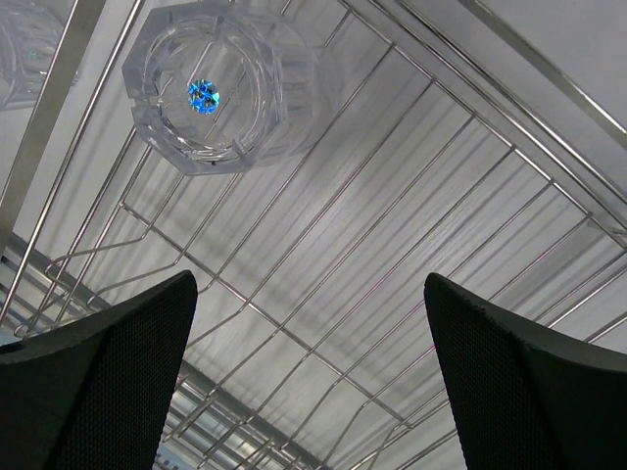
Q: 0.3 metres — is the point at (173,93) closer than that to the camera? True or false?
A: True
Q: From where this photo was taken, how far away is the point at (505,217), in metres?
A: 0.251 metres from the camera.
